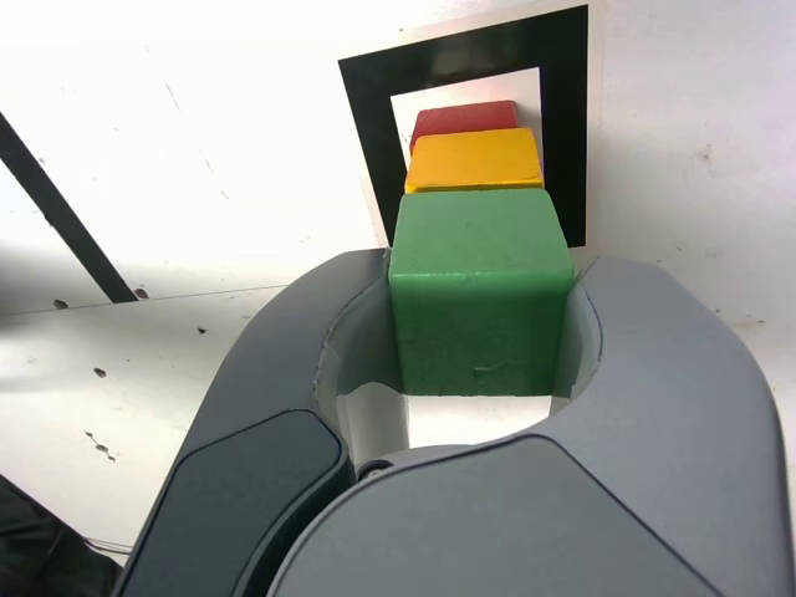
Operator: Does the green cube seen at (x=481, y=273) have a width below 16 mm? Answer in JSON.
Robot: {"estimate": false}
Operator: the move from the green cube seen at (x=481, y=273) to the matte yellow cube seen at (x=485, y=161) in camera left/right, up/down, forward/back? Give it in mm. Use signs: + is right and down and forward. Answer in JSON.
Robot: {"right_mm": 10, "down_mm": -37, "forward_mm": 51}
